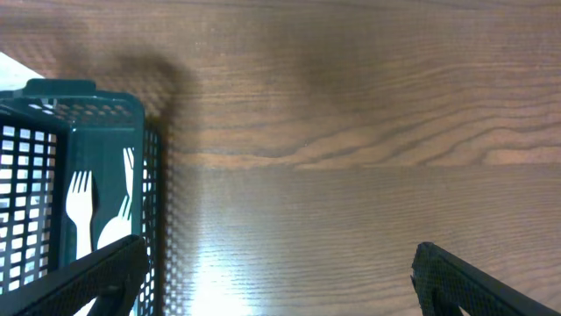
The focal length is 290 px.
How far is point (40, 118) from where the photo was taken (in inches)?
10.44

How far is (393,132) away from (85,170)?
1.138 feet

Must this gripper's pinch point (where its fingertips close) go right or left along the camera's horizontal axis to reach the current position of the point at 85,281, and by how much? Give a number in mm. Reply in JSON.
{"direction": "left", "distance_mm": 47}

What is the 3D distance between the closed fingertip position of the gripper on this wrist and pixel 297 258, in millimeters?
235

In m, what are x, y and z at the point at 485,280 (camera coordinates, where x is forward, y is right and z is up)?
(0.068, 0.050, -0.030)

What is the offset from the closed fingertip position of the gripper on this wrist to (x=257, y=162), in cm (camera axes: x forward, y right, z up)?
(22.6, -2.3, 2.8)

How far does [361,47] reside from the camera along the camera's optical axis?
0.338 meters

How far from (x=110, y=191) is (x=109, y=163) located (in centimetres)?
3.0

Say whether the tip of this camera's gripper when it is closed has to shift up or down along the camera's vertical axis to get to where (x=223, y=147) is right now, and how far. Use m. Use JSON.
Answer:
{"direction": "up", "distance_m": 0.046}

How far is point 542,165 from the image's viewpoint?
33.9 centimetres

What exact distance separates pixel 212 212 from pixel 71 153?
16.6cm

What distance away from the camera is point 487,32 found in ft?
1.144

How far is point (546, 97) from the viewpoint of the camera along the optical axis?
34.6cm

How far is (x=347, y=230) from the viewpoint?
32.0 centimetres

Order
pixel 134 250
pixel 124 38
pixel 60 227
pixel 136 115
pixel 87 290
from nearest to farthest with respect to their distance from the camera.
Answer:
1. pixel 87 290
2. pixel 134 250
3. pixel 136 115
4. pixel 60 227
5. pixel 124 38

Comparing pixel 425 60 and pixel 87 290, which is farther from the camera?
pixel 425 60

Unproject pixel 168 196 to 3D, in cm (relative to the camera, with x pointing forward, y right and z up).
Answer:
(31.3, -12.0, -4.3)

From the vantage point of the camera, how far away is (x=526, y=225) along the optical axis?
13.06 inches

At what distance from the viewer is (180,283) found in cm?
30.6

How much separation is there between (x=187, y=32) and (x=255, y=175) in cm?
18.5

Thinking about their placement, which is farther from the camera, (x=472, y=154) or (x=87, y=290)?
(x=472, y=154)

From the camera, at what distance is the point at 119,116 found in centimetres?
27.5

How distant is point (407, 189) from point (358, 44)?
0.180 m

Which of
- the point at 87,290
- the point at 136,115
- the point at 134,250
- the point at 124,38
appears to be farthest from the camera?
the point at 124,38

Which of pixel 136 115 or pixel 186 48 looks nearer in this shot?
pixel 136 115

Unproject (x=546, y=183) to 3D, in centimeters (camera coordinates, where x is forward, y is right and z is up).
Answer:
(33.7, 32.1, -3.2)

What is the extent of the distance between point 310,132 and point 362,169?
0.074m
